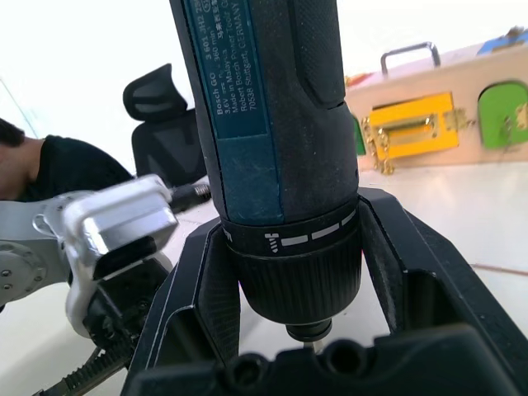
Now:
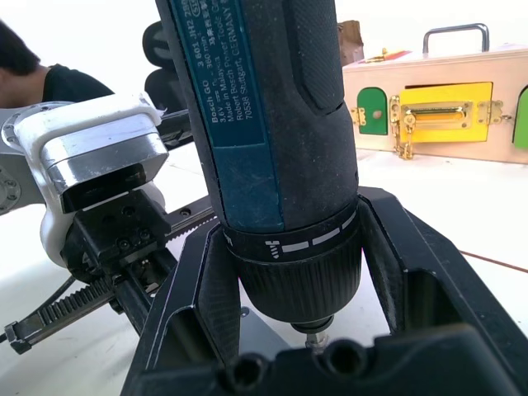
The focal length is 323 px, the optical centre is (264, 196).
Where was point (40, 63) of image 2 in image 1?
[27, 136]
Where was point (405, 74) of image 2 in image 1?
[370, 96]
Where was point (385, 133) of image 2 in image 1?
[364, 153]
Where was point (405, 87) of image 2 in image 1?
[373, 109]
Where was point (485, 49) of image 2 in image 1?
[437, 64]
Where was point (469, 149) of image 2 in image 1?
[445, 156]
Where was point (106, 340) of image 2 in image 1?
out of view
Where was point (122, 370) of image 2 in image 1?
out of view
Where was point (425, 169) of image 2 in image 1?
[407, 182]
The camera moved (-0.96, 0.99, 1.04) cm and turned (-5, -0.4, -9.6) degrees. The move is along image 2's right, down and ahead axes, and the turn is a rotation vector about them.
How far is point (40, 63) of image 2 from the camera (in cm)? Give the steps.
Match in image 1: (27, 136)
Lens distortion: small
Without the rotation = (27, 136) rotated by (5, 0.4, 9.6) degrees = (40, 67)
Shift in y = 67 − 63 = 4 px, too small to triangulate
Depth ≈ 89.3 cm
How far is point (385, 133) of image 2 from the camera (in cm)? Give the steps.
Match in image 1: (364, 153)
Lens distortion: small
Without the rotation = (364, 153) rotated by (5, 0.4, 9.6) degrees = (376, 142)
Shift in x = 376 − 385 = -9 px, too small to triangulate
Depth ≈ 40.9 cm
